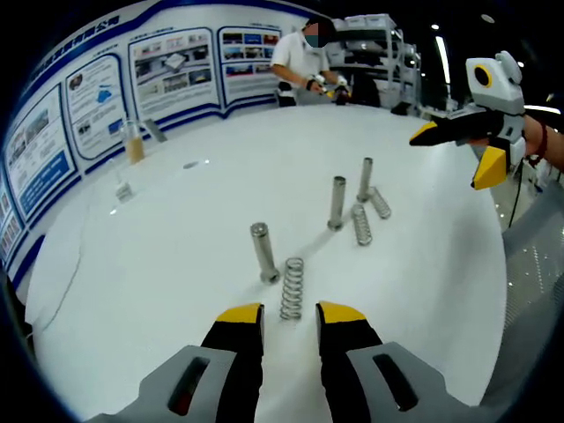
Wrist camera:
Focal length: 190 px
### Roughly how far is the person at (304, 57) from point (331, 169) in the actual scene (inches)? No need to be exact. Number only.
53

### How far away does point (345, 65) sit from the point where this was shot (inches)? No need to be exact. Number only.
66

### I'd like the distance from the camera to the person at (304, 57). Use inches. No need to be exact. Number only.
41

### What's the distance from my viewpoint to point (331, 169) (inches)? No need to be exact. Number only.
12

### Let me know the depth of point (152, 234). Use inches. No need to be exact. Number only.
8

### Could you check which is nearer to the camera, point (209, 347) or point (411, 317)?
point (209, 347)

